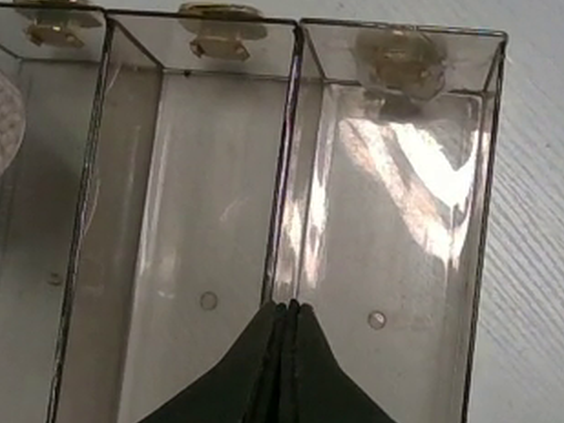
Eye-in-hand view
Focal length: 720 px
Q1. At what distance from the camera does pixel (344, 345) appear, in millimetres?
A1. 322 millimetres

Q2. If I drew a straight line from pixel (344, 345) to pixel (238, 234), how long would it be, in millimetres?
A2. 72 millimetres

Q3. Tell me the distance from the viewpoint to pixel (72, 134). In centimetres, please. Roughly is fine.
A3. 36 centimetres

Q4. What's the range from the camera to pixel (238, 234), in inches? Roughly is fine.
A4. 13 inches

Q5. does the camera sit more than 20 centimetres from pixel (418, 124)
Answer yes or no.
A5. Yes

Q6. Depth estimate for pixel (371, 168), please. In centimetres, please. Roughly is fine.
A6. 33 centimetres

